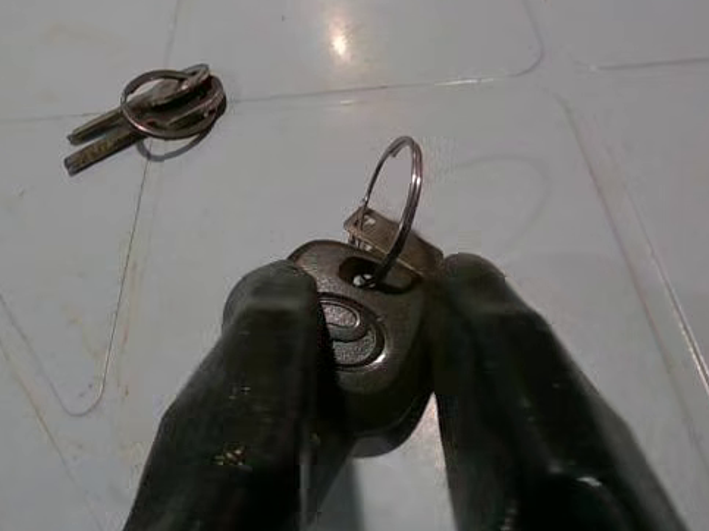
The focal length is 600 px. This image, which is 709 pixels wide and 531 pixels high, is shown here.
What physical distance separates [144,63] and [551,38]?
12.6cm

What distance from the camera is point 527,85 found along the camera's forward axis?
153 millimetres

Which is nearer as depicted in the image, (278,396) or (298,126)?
(278,396)

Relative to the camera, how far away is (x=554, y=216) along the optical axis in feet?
0.422

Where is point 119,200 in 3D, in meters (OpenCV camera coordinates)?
(-0.064, -0.018, 0.158)

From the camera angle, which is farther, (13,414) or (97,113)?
(97,113)

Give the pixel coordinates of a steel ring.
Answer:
(394, 203)

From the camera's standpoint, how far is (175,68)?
18.8 cm

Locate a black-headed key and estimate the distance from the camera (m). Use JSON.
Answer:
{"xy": [360, 327], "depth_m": 0.106}

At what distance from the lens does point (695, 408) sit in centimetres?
10.3

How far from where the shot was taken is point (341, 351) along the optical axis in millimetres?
105

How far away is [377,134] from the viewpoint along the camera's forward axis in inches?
6.01

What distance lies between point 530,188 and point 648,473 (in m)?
0.077

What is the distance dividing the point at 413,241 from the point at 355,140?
0.137 ft

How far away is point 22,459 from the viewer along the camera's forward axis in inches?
4.71

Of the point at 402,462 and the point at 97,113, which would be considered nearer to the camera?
the point at 402,462

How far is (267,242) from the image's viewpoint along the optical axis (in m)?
0.138

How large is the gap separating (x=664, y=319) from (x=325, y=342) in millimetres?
62

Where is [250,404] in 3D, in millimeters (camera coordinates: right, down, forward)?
(-12, 15, 66)
